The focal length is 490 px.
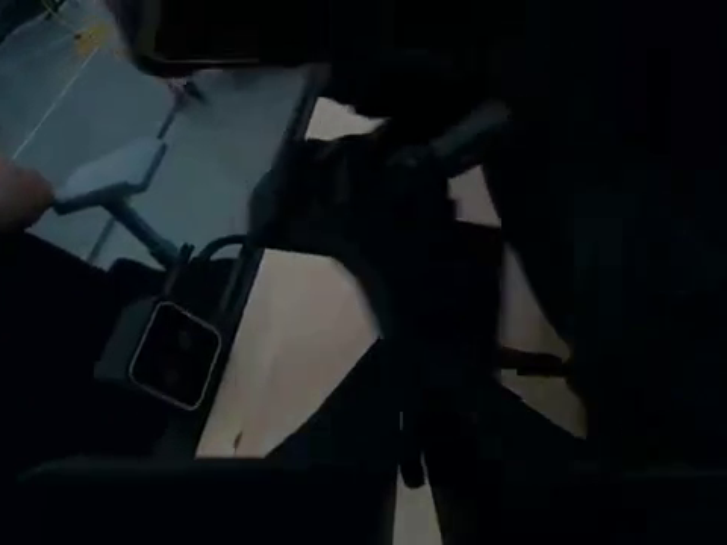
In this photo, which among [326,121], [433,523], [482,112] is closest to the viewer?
[482,112]

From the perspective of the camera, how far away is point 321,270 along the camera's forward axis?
0.899ft

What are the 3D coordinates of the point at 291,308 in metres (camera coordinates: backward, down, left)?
(-0.269, 0.019, 0.039)

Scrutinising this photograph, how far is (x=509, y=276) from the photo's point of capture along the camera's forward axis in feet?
0.727

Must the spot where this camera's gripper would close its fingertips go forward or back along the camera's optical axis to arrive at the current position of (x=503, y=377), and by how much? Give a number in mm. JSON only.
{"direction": "forward", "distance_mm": 89}

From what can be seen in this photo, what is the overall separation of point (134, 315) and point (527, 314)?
0.179 m

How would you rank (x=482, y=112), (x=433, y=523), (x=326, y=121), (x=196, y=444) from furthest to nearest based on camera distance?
1. (x=326, y=121)
2. (x=196, y=444)
3. (x=433, y=523)
4. (x=482, y=112)

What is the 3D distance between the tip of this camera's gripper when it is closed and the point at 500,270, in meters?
0.046

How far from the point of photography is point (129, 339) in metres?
0.222

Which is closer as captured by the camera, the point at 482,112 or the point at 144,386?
the point at 482,112

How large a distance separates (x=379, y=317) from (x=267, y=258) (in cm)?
18.8

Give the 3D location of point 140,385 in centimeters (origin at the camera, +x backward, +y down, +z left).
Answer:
(-21.8, 5.0, 10.0)

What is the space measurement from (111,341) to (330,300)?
107mm

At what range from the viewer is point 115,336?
0.228 m

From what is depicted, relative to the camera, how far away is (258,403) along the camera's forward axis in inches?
9.57

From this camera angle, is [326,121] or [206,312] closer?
[206,312]

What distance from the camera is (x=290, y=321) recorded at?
0.264m

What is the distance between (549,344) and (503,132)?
109 mm

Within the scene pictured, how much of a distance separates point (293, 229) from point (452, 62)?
65 millimetres

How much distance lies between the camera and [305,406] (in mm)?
230

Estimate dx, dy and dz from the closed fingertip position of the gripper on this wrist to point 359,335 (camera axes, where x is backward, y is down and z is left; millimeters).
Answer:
(-130, 12, 12)

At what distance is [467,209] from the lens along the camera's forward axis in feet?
0.837

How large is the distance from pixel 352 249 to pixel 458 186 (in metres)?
0.157

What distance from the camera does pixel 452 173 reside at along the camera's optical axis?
132 millimetres

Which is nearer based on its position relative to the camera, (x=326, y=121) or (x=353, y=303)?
(x=353, y=303)

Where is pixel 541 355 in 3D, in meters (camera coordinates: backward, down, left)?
(-0.195, 0.033, -0.071)

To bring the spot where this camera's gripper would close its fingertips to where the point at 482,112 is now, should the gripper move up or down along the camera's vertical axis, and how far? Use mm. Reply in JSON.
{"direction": "up", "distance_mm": 57}
